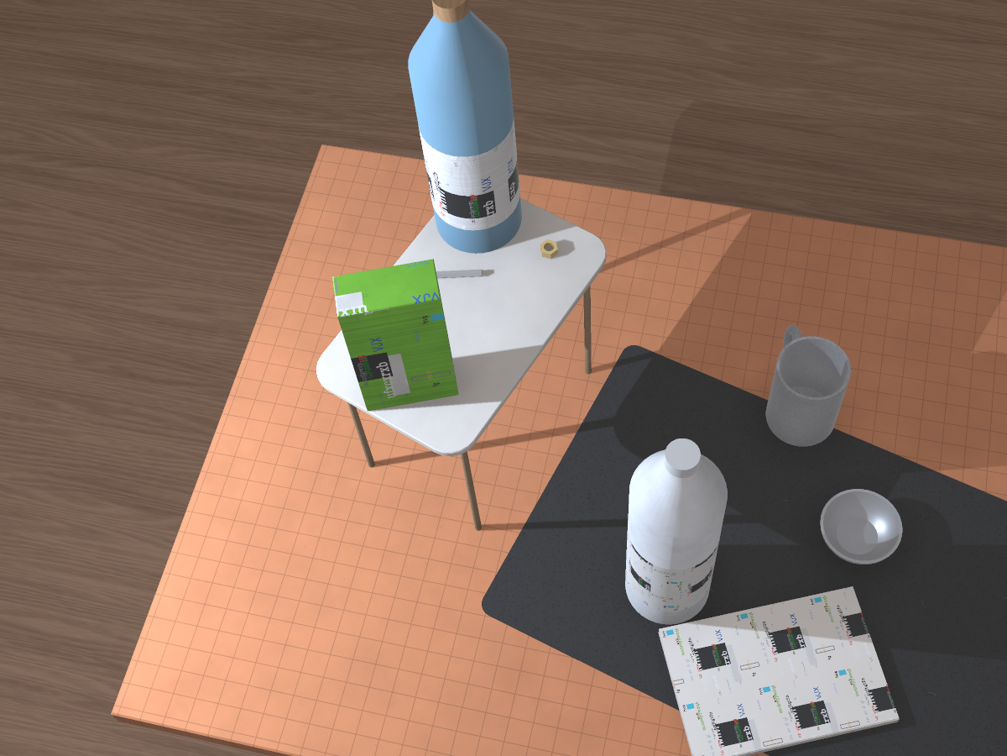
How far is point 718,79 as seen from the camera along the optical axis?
111.20 inches

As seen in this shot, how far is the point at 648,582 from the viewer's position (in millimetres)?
1337

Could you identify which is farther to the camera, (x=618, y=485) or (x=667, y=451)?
(x=618, y=485)

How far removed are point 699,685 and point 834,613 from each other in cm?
15.9

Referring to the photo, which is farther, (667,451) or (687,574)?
(687,574)

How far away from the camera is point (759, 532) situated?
1.465m

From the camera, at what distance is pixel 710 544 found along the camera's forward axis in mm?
1263

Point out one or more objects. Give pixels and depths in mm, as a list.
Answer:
- nut (549, 244): 1376 mm
- box (396, 333): 1192 mm

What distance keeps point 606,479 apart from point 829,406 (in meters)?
0.251

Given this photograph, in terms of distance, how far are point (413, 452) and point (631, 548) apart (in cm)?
32.5

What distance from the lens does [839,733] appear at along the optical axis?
53.21 inches

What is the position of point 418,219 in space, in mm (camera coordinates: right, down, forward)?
(-105, -194, 1692)

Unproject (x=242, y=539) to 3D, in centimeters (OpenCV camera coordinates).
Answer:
(-28.4, 17.6, 149.9)

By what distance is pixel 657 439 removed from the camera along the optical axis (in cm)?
152.5

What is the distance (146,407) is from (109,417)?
69 millimetres

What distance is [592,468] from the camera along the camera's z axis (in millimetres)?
1513

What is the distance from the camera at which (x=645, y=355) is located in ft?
5.178
